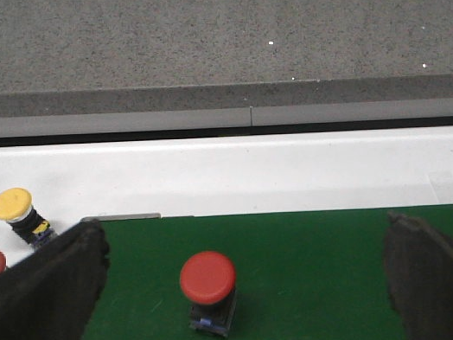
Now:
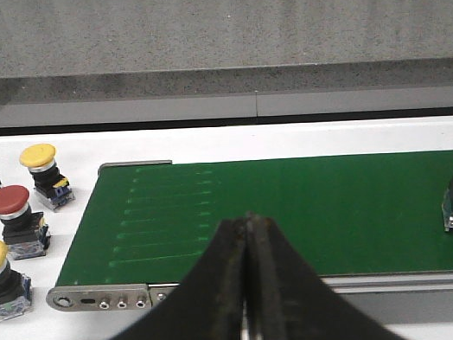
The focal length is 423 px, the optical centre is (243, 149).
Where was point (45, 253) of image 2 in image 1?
hidden
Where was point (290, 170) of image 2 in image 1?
[288, 231]
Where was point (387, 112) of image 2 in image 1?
[393, 122]
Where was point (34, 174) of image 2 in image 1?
[11, 223]
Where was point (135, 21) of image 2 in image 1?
[111, 6]
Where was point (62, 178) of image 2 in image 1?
[42, 222]
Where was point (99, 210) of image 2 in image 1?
hidden
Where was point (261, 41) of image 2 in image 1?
[256, 42]
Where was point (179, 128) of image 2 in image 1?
[167, 139]
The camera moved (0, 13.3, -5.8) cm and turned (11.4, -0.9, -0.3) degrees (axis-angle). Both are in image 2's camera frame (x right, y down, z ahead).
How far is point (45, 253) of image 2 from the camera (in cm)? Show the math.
In image 1: hidden, so can't triangulate
Depth: about 45.1 cm
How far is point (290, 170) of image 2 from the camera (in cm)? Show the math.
In image 1: (288, 231)
Lens distortion: small
With the camera's turn undone = (288, 231) rotated by (-11.4, 0.9, 0.3) degrees = (297, 324)
Disparity in y = 324 - 170 = 154 px
Pixels from centre = 324 - 149 = 175 px
Depth = (focal length * move down - pixels from centre * move ahead) / disparity = (423 * 13.3 - 175 * (-5.8)) / 154 = (5625.9 - (-1015)) / 154 = 6640.9 / 154 = 43.1 cm
